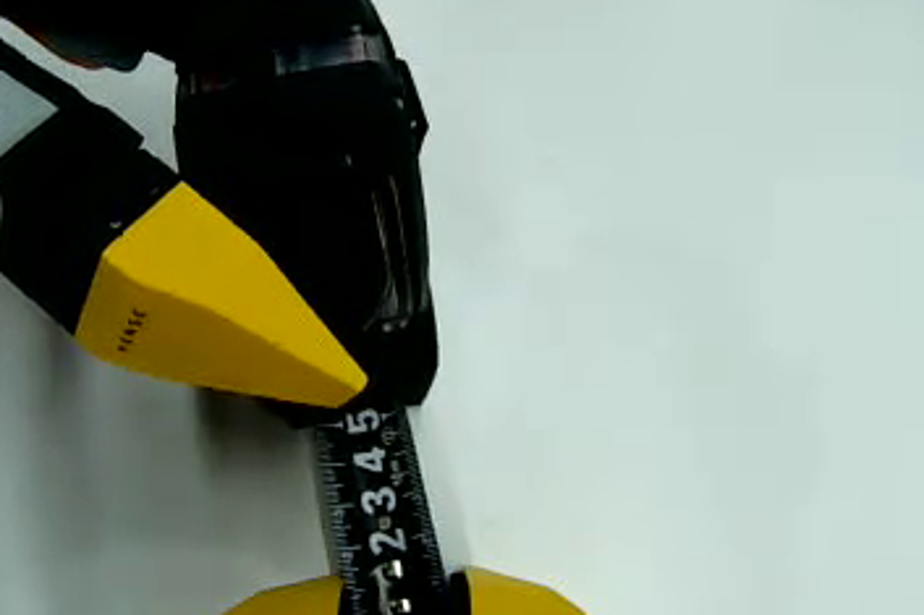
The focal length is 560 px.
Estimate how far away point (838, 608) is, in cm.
10.9
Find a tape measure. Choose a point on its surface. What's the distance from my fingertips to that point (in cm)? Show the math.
Where the fingertips would meet: pixel (422, 555), depth ≈ 12.5 cm
Tape measure: pixel (375, 509), depth ≈ 11.0 cm
Forward = object depth − fingertip depth = 11.0 − 12.5 = -1.5 cm
Right of the fingertips ≈ -1.0 cm
Down from the fingertips ≈ -1.9 cm
Straight-line distance = √(forward² + right² + down²) = √((-1.5)² + (-1.0)² + (-1.9)²) = 2.6 cm
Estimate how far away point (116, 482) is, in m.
0.137
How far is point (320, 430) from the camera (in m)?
0.122
